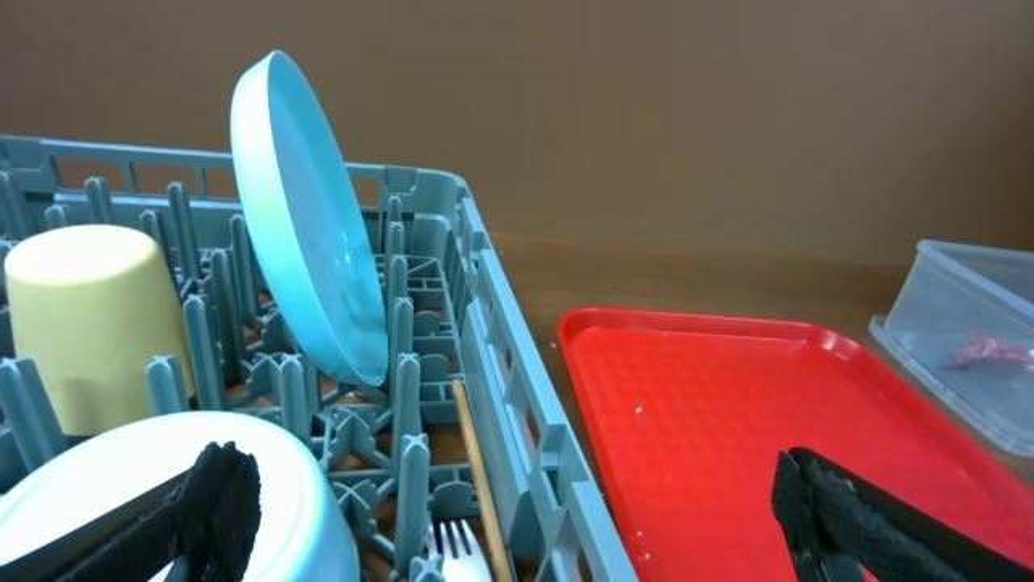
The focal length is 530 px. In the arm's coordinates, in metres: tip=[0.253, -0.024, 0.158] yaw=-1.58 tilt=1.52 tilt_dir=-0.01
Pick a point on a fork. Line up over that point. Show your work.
Fork: pixel (461, 542)
Where the gripper would land: below the image
Gap right in the image: about -0.003 m
Gap up in the image: about 0.086 m
Image right, in the arm's axes = (cos(yaw), sin(yaw)) = (cos(-1.58), sin(-1.58)) = (-0.009, -1.000)
Image up, in the arm's axes = (-sin(yaw), cos(yaw)) = (1.000, -0.009)
Move = gap right * image right + gap up * image up = -0.003 * (-0.009, -1.000) + 0.086 * (1.000, -0.009) = (0.086, 0.002) m
New position = tip + move = (0.253, -0.024) + (0.086, 0.002) = (0.339, -0.022) m
Distance to move = sqrt(0.086^2 + 0.002^2) = 0.086 m
Lined up already (within 0.02 m)? 0.086 >= 0.02, so no
